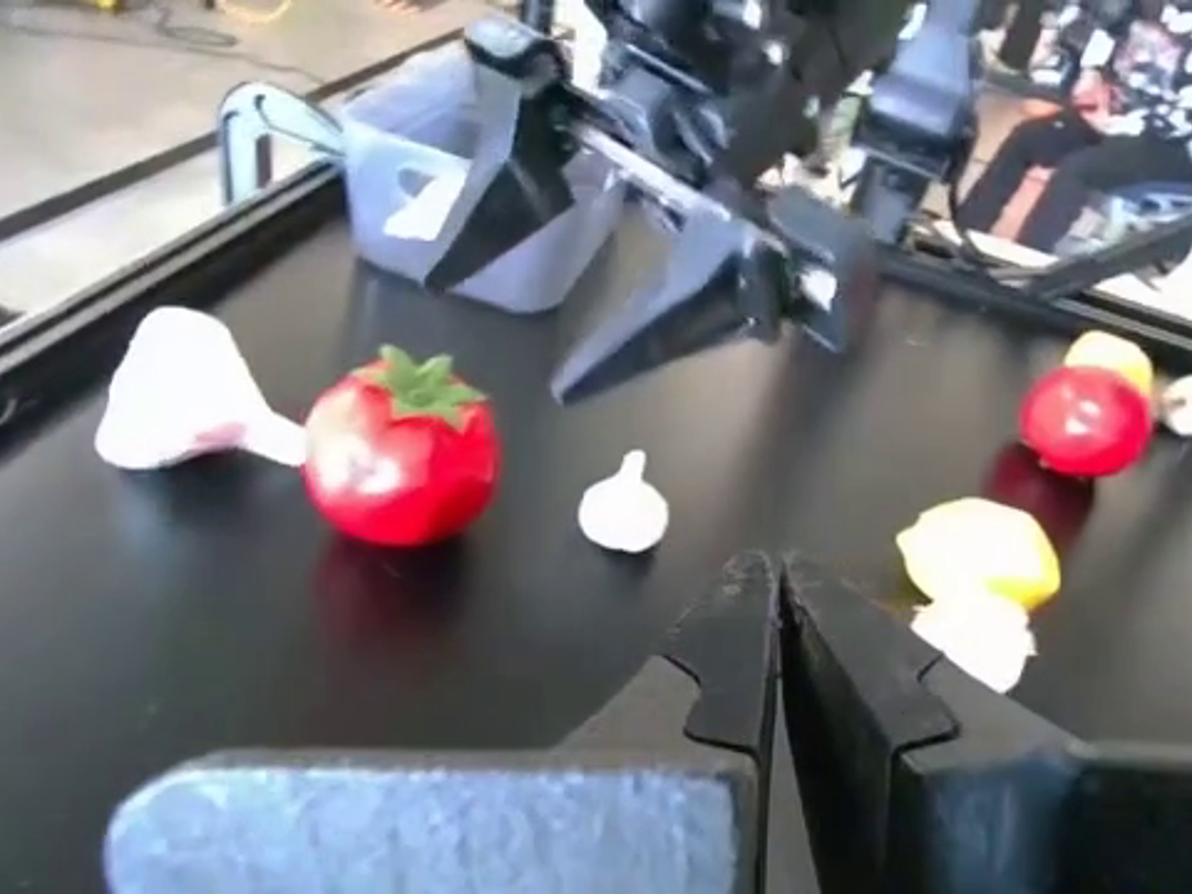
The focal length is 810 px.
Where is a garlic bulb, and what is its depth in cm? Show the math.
Pixel: (622, 517)
Edges: (583, 526), (657, 492)
Span in the image = sqrt((657 - 583)^2 + (526 - 492)^2) = 81 px
Physical span ≈ 3.3 cm
Distance from the camera = focal length * physical span / span in the image = 810 * 3.3 / 81 = 33.0 cm
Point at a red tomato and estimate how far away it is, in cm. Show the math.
Pixel: (401, 455)
Edges: (401, 351), (401, 545)
Span in the image = 545 - 351 = 194 px
Physical span ≈ 7.1 cm
Distance from the camera = focal length * physical span / span in the image = 810 * 7.1 / 194 = 29.6 cm
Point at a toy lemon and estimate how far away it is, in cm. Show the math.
Pixel: (977, 547)
Edges: (896, 543), (1057, 560)
Span in the image = sqrt((1057 - 896)^2 + (560 - 543)^2) = 162 px
Physical span ≈ 6.9 cm
Distance from the camera = focal length * physical span / span in the image = 810 * 6.9 / 162 = 34.5 cm
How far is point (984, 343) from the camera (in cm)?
59.2
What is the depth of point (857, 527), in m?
0.389
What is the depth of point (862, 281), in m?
0.247
